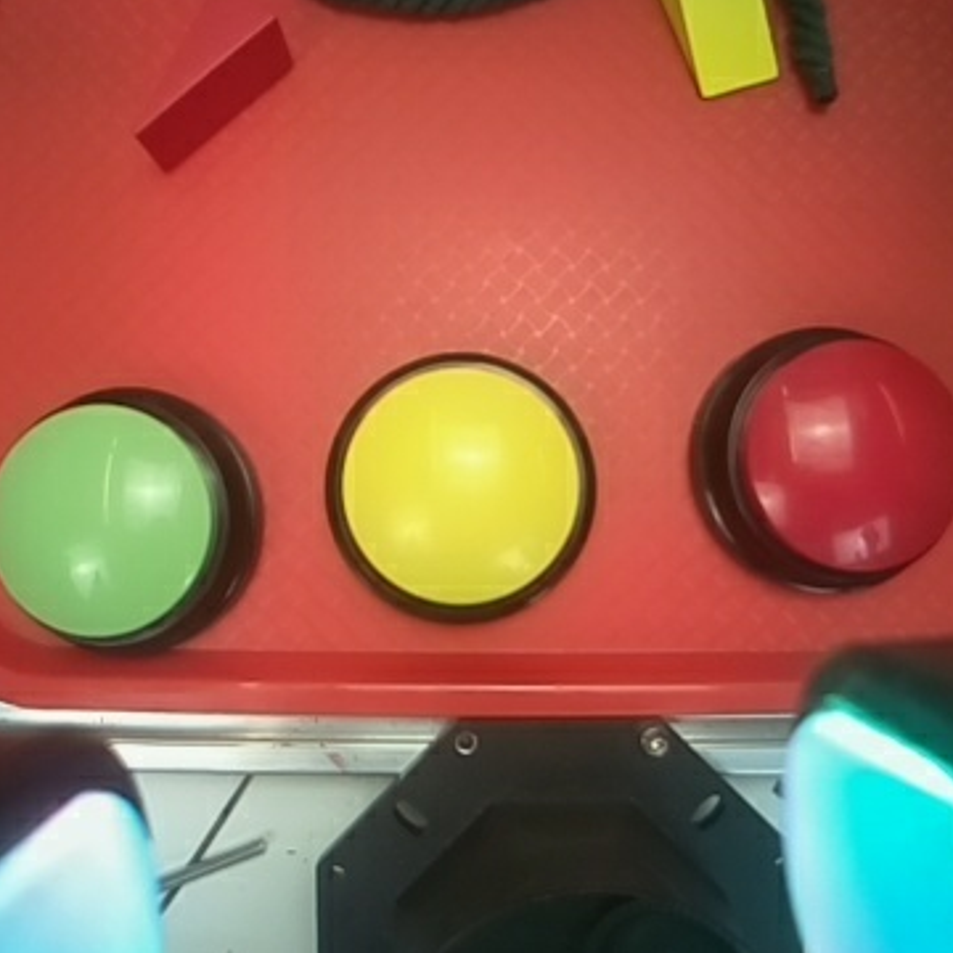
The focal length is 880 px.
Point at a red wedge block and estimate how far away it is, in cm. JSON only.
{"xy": [218, 70], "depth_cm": 27.8}
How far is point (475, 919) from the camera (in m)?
0.207
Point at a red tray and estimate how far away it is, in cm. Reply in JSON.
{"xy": [472, 223], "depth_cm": 30.2}
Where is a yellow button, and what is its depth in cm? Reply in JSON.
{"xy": [461, 485], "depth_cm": 26.2}
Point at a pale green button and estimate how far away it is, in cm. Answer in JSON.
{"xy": [107, 520], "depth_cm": 25.9}
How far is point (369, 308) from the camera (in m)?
0.299
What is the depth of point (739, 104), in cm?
30.7
